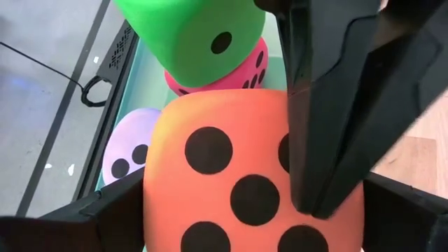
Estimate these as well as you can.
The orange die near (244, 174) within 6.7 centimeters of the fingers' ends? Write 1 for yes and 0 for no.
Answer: 1
